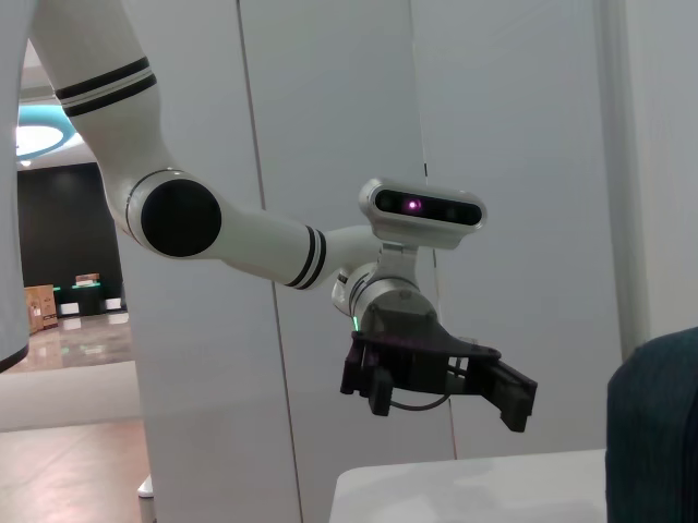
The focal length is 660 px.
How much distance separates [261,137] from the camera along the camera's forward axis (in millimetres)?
1573

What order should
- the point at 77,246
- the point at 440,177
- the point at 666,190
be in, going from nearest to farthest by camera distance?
the point at 666,190
the point at 440,177
the point at 77,246

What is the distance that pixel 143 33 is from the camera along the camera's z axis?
1.564m

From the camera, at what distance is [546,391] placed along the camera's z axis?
1569mm

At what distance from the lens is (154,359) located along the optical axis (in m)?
1.644

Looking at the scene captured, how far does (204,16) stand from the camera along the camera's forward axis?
5.051 ft

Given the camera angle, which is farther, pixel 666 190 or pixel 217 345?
pixel 217 345

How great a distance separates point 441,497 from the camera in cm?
65.7

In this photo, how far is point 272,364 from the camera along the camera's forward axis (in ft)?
5.374

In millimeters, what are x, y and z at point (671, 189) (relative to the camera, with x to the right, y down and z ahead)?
(565, -134, 1197)

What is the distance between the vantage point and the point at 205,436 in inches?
65.22

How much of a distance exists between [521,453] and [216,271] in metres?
0.858

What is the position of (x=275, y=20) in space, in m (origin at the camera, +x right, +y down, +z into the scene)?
(-0.186, -0.558, 1.522)

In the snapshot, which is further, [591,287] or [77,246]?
[77,246]

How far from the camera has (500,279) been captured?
153.7 cm

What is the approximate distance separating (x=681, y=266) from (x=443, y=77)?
0.633 m

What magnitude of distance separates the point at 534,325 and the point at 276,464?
2.369 ft

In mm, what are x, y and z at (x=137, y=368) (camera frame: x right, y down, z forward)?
(-544, 263, 1653)

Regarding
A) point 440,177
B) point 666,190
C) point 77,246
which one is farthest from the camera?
point 77,246

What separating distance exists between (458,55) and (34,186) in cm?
387.4

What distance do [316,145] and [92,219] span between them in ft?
11.163

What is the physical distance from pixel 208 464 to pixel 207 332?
1.093ft
